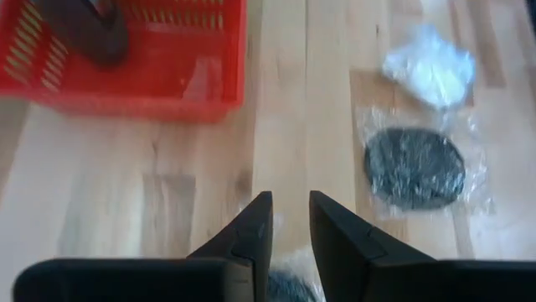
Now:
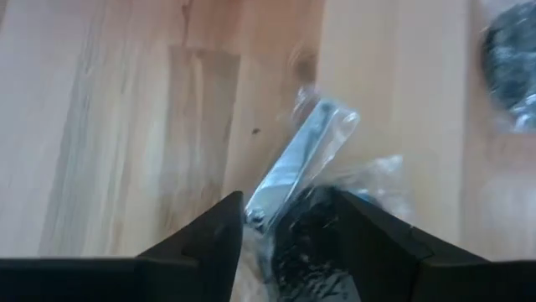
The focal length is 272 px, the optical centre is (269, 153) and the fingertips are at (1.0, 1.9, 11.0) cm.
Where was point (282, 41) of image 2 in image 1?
[226, 165]
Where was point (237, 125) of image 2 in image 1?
[195, 230]
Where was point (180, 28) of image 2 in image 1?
[151, 160]
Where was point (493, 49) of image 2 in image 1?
[370, 161]
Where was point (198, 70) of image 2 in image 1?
[166, 192]
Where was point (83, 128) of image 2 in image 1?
[74, 242]
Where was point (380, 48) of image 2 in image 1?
[295, 164]
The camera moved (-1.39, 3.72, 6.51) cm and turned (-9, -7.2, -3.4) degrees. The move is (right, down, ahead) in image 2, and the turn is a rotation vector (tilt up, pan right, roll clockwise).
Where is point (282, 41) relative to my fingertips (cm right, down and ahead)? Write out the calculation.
Same point in image 1: (226, 165)
Lens distortion: small
Corrected for the turn = (226, 165) rotated by (9, 7.2, 3.4) degrees = (261, 121)
Parallax in y = 121 - 41 = 80 px
Pixels from centre = 121 - 153 = -32 px
Depth = (focal length * move down - pixels from centre * move ahead) / parallax = (272 * 3.72 - (-32) * 6.51) / 80 = (1011.84 - (-208.32)) / 80 = 1220.16 / 80 = 15.3 cm
Right of the camera = (x - centre x) * depth / focal length = (282 - 269) * 15.3 / 272 = 0.7 cm
Down from the camera = (y - centre y) * depth / focal length = (41 - 153) * 15.3 / 272 = -6.3 cm
From the fingertips = (right, down, depth) - fingertips = (0.7, -6.3, 15.3) - (1.0, 1.9, 11.0) = (-0.3, -8.2, 4.3) cm
Is that point where the fingertips would close? no
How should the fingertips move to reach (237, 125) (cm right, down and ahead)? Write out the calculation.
Same point in image 1: (195, 230)
Lens distortion: small
Corrected for the turn = (195, 230) rotated by (9, 7.2, 3.4) degrees = (229, 181)
Parallax in y = 181 - 125 = 56 px
Pixels from centre = 181 - 153 = 28 px
Depth = (focal length * move down - pixels from centre * move ahead) / parallax = (272 * 3.72 - 28 * 6.51) / 56 = (1011.84 - 182.28) / 56 = 829.56 / 56 = 14.8 cm
Right of the camera = (x - centre x) * depth / focal length = (237 - 269) * 14.8 / 272 = -1.7 cm
Down from the camera = (y - centre y) * depth / focal length = (125 - 153) * 14.8 / 272 = -1.5 cm
From the fingertips = (right, down, depth) - fingertips = (-1.7, -1.5, 14.8) - (1.0, 1.9, 11.0) = (-2.7, -3.4, 3.8) cm
Is that point where the fingertips would close? no
